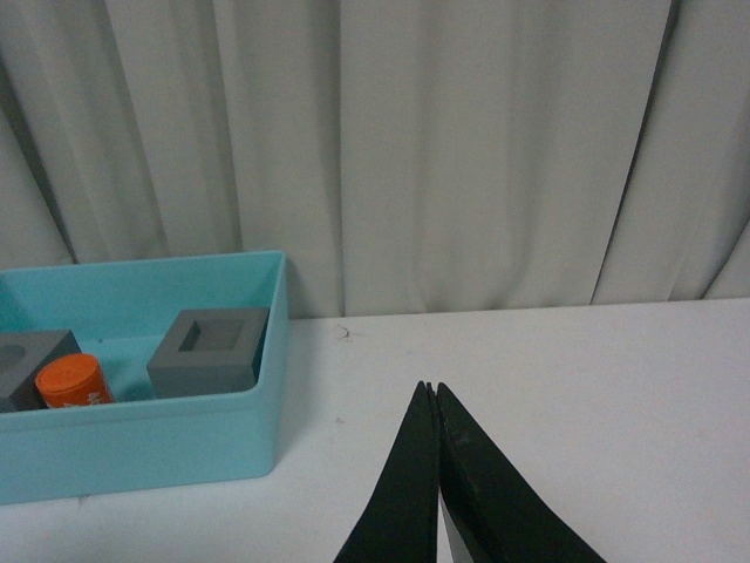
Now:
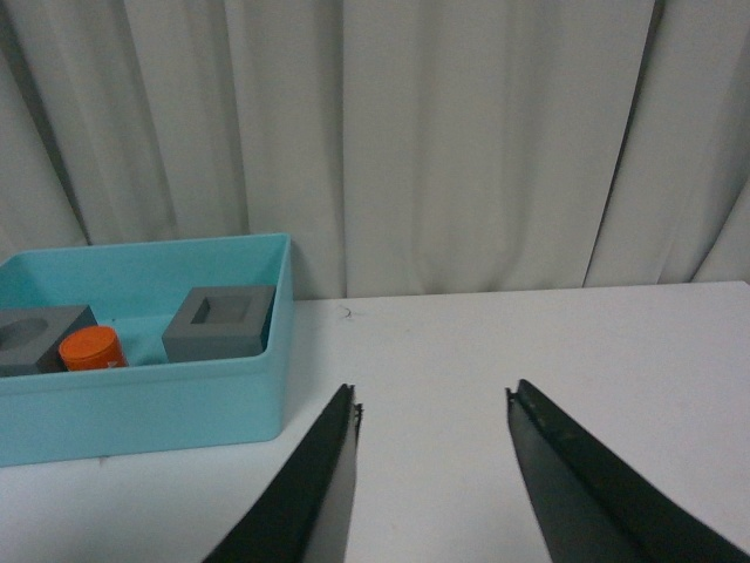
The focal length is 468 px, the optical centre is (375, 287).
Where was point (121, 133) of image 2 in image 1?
[106, 146]
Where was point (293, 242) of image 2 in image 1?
[288, 259]
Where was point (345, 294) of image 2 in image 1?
[343, 313]
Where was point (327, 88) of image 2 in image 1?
[324, 99]
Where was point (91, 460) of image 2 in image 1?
[70, 500]
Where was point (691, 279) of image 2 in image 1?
[704, 296]
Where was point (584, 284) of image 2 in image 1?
[591, 301]
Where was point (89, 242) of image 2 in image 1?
[75, 260]
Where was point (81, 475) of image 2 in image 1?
[58, 518]
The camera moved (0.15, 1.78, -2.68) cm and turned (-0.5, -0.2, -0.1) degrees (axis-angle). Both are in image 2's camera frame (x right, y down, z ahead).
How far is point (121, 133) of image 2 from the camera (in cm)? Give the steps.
Same point in image 1: (106, 146)
Lens distortion: small
With the camera's turn undone = (106, 146) rotated by (0.5, 0.2, 0.1) degrees = (108, 141)
Parallax in x = 108 - 121 = -13 px
Pixels from centre = 108 - 375 = -267 px
Depth = (focal length × move right - pixels from centre × move ahead) / parallax = (468 × 0.15 - (-267) × (-2.68)) / (-13) = (70.2 - 715.56) / (-13) = -645.36 / (-13) = 49.6 cm
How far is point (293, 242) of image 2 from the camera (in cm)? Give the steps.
Same point in image 1: (288, 259)
Lens distortion: small
With the camera's turn undone = (288, 259) rotated by (0.5, 0.2, 0.1) degrees = (290, 255)
Parallax in y = 255 - 242 = 13 px
Pixels from centre = 255 - 287 = -32 px
Depth = (focal length × move down - pixels from centre × move ahead) / parallax = (468 × 1.78 - (-32) × (-2.68)) / 13 = (833.04 - 85.76) / 13 = 747.28 / 13 = 57.5 cm
